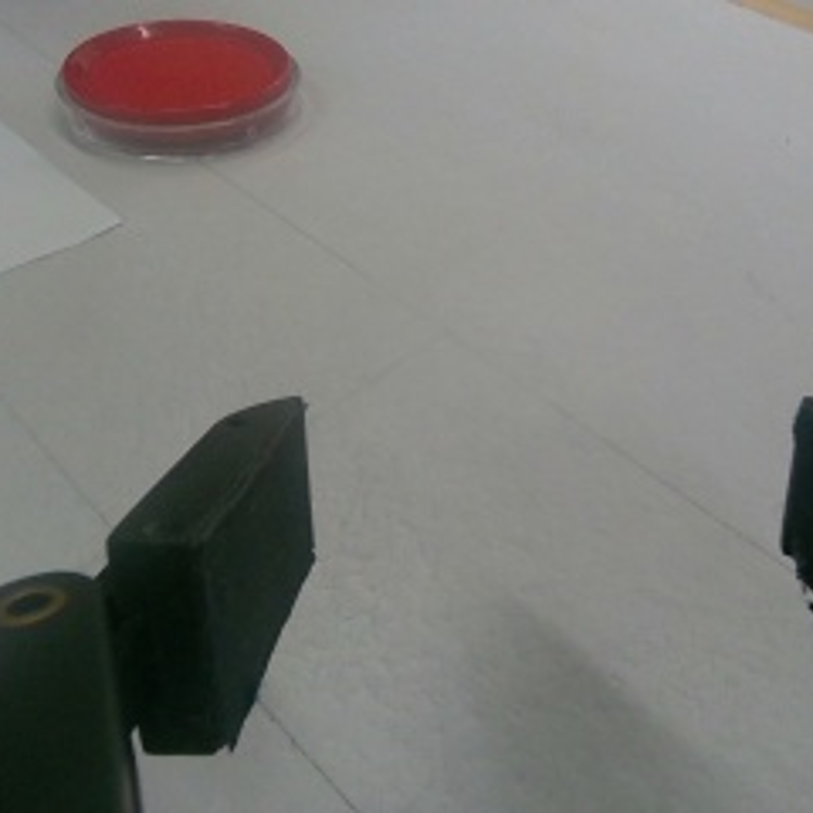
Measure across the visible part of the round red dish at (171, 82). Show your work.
True size ≈ 7.5 cm
Opposite edges: (59, 86), (293, 86)
Apparent size = 293 - 59 = 234 px
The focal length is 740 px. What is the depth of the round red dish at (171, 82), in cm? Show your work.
Distance = focal length · true size / apparent size = 740 · 7.5 / 234 = 23.7 cm
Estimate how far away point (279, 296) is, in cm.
19.9
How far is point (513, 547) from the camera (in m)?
0.152
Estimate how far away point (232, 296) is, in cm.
19.7
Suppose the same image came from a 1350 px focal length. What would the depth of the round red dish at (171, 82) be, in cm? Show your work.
Distance = focal length · true size / apparent size = 1350 · 7.5 / 234 = 43.3 cm
